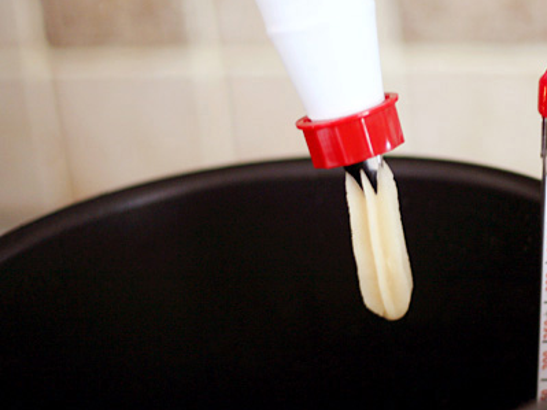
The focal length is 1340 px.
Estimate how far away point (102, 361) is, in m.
0.518
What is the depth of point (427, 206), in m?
0.520
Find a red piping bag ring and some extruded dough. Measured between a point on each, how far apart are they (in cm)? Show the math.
Red piping bag ring: pixel (354, 135), depth ≈ 43.6 cm
Extruded dough: pixel (380, 244), depth ≈ 46.8 cm
Offset across the image ≈ 3.7 cm
Depth offset = 46.8 - 43.6 = 3.2 cm
Straight-line distance = √(offset across the image² + depth offset²) = √(3.7² + 3.2²) = 4.9 cm
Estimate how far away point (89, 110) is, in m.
0.685
